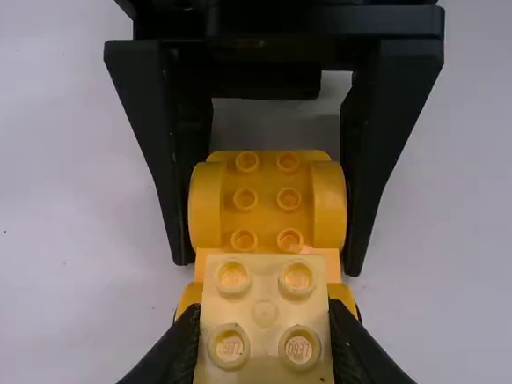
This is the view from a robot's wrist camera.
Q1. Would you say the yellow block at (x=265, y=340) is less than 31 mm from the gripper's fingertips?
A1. Yes.

